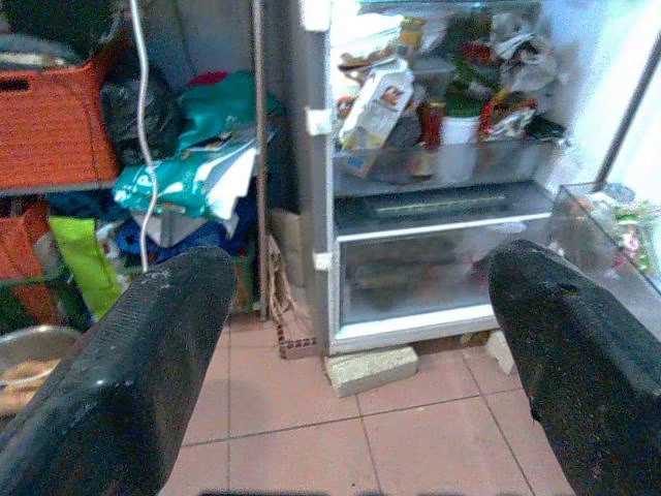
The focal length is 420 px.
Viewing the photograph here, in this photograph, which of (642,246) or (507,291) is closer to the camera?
(507,291)

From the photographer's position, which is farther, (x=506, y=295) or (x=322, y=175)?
(x=322, y=175)

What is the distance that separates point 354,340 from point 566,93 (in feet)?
2.120

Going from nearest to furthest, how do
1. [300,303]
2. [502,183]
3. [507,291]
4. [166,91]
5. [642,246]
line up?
[507,291] < [642,246] < [166,91] < [502,183] < [300,303]

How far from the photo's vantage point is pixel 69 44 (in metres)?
0.827

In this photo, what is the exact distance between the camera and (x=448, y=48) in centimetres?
87.1

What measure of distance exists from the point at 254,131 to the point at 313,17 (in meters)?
0.396

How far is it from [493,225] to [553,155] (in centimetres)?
20.1

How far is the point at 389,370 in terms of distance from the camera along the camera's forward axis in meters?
0.925

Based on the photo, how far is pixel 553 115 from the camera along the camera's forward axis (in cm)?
82.9

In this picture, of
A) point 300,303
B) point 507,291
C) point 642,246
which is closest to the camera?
point 507,291

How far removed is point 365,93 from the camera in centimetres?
75.4

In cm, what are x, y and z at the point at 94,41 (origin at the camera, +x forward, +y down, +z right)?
(82.6, -40.3, -47.9)

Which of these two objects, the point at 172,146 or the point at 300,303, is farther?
the point at 300,303

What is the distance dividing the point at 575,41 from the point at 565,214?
1.084 ft

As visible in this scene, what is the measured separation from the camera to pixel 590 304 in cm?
7.0

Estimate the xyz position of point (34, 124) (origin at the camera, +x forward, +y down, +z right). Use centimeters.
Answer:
(68.9, -20.0, -49.9)

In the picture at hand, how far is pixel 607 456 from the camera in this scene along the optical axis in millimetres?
62

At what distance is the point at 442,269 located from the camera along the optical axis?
0.879 meters

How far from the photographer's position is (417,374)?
3.163ft

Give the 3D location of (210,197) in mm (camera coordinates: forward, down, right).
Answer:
(751, -85, -225)

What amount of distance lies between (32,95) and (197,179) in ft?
0.907

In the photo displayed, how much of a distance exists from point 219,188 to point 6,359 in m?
0.654
